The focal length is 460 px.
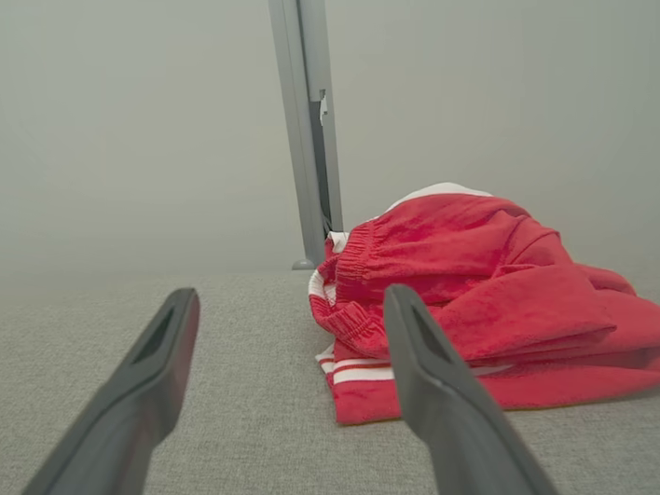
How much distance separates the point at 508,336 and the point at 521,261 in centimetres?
5.7

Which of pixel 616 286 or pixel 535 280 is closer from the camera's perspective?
pixel 535 280

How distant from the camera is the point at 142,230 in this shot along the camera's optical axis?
72.2cm

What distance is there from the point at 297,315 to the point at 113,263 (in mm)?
519

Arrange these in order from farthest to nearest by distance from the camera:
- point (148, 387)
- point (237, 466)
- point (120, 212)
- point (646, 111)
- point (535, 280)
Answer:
point (120, 212)
point (646, 111)
point (535, 280)
point (237, 466)
point (148, 387)

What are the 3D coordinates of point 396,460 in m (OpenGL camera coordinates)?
(0.033, -0.106, -0.230)

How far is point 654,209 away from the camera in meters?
0.675

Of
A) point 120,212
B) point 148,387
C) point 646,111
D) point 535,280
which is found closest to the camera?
point 148,387

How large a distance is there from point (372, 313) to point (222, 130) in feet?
1.517

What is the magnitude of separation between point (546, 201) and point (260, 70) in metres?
0.442

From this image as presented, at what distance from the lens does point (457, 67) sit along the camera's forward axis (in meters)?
0.620

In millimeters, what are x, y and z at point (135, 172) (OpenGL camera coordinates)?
(-301, 115, -685)

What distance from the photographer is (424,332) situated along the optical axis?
9.7 cm

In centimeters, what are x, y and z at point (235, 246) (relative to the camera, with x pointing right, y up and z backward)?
(-15.4, 0.1, -72.7)

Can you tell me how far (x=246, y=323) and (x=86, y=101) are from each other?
496 millimetres

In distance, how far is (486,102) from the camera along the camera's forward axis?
24.97 inches

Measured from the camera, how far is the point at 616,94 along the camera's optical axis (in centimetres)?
61.9

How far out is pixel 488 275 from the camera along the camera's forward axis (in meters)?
0.291

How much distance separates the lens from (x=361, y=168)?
681 mm

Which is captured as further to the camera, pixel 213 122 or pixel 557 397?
pixel 213 122

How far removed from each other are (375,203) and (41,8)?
54.3 cm

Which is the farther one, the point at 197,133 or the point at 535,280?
the point at 197,133

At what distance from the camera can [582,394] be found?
25.8 cm
